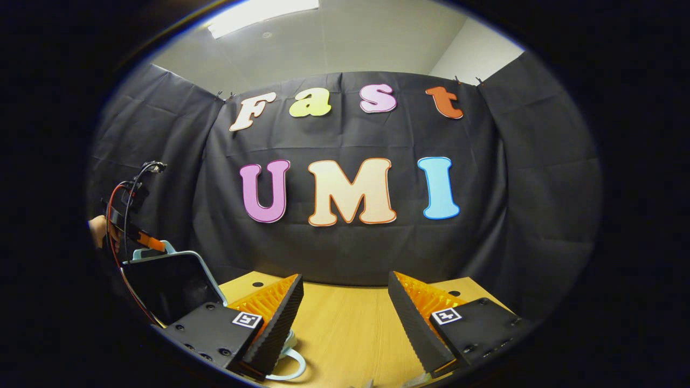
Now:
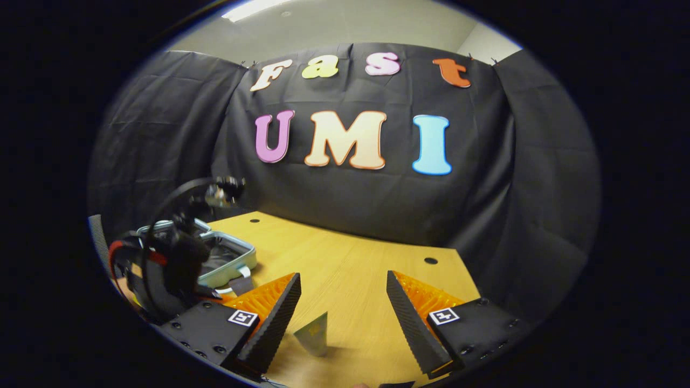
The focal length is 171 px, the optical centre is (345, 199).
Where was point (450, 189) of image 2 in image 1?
[459, 229]
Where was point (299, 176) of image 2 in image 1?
[303, 237]
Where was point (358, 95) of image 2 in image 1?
[357, 138]
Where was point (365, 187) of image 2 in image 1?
[379, 241]
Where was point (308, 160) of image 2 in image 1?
[313, 221]
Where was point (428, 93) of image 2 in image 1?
[427, 131]
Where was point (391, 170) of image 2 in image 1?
[402, 221]
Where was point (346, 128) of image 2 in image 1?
[350, 180]
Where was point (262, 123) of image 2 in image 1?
[249, 174]
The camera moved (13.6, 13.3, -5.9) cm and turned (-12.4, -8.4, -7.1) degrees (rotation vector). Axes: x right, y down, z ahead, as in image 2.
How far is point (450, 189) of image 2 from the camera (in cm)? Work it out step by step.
Same point in image 1: (459, 229)
Lens distortion: too large to triangulate
Estimated depth ≈ 63.2 cm
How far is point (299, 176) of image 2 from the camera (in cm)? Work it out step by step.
Same point in image 1: (303, 237)
Lens distortion: too large to triangulate
Estimated depth ≈ 80.8 cm
